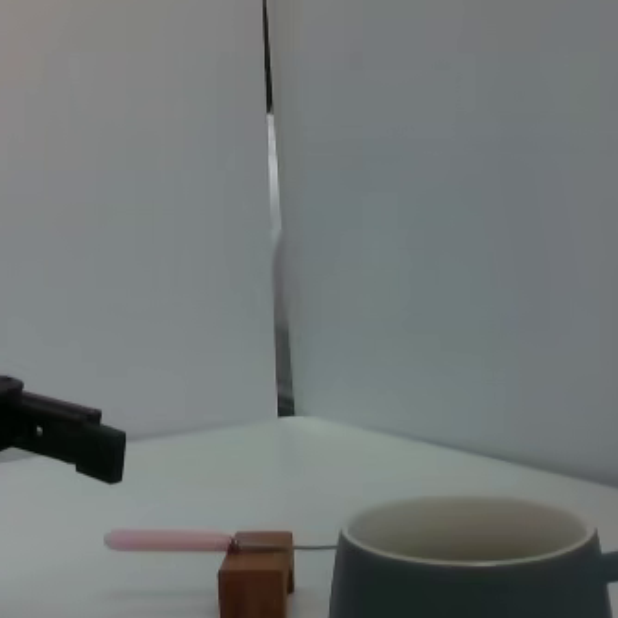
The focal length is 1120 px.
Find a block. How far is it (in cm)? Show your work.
Position in the image: (254, 576)
Endpoints: (219, 581), (293, 581)
Size in pixels = 293 - 219 = 74 px
True size ≈ 3.5 cm
Depth = focal length · true size / size in pixels = 1120 · 3.5 / 74 = 53.0 cm
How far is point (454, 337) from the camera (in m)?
0.870
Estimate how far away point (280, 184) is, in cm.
103.8
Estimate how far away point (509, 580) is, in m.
0.321
